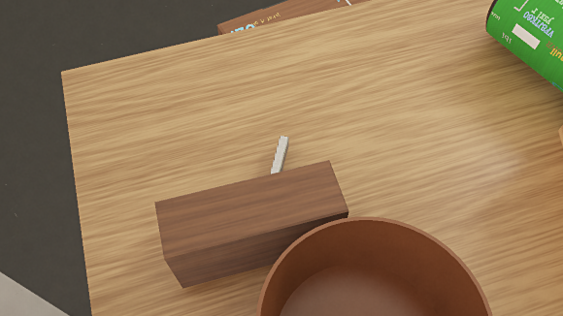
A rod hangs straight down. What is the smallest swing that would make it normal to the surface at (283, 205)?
approx. 0 deg
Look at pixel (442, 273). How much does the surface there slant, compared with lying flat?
approx. 85 deg
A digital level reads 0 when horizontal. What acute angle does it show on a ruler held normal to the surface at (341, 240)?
approx. 5 deg
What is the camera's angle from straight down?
approx. 33 deg
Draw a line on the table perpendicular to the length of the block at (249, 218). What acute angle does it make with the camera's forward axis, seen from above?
approx. 15 deg
